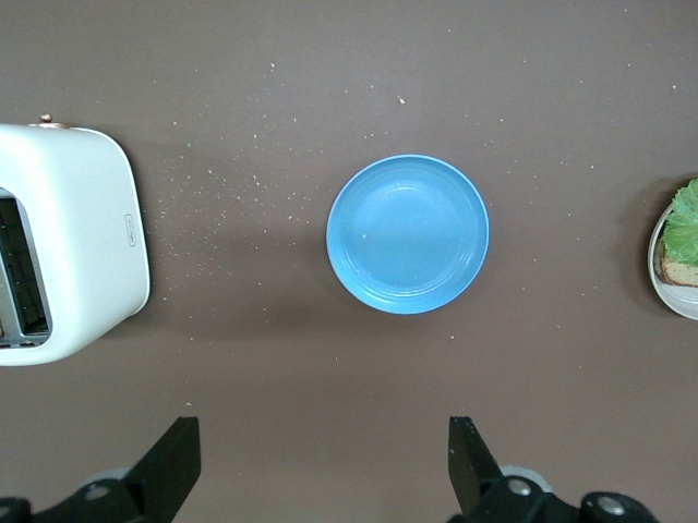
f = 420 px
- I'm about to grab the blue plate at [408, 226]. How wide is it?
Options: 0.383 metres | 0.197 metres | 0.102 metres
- 0.197 metres
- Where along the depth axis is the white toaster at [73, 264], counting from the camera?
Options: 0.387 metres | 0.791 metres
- 0.387 metres
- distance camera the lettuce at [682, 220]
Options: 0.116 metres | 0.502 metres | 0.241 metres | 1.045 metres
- 0.502 metres
